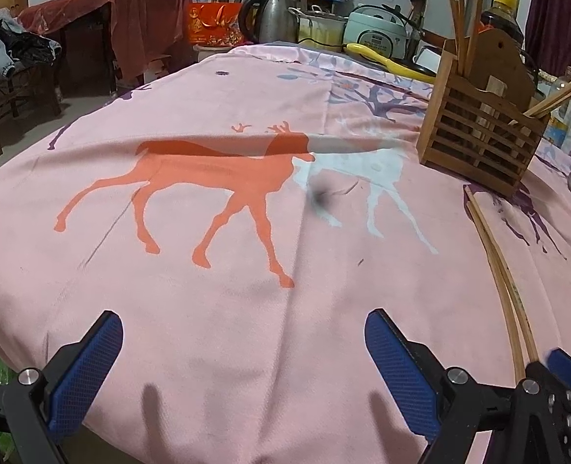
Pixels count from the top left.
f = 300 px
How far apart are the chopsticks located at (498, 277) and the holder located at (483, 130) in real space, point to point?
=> It's about 6.8 inches.
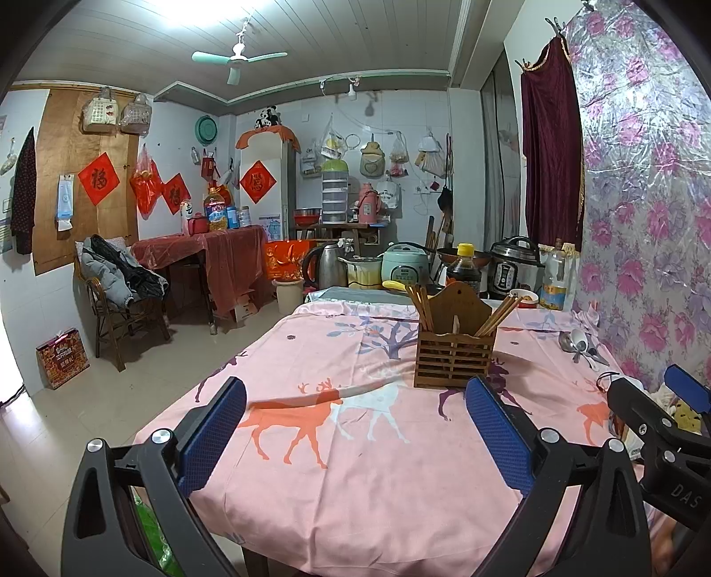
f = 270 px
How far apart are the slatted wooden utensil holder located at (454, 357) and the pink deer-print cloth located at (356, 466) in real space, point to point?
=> It's about 10.5 inches.
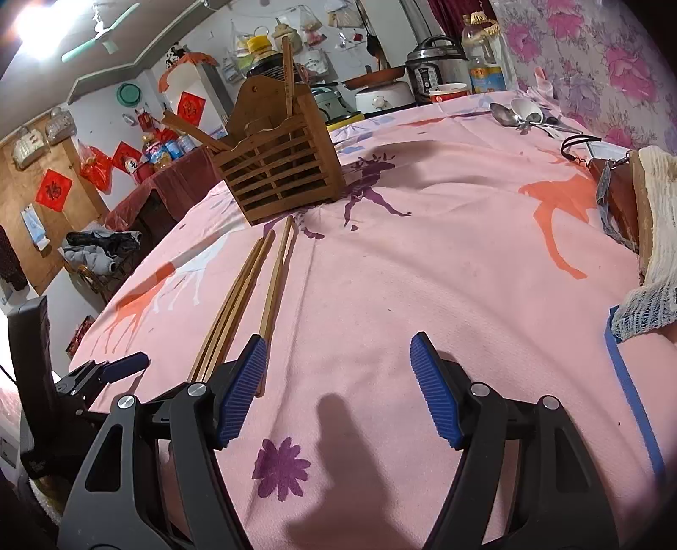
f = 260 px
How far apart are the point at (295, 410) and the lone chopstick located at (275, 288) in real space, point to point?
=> It's about 4.4 inches.
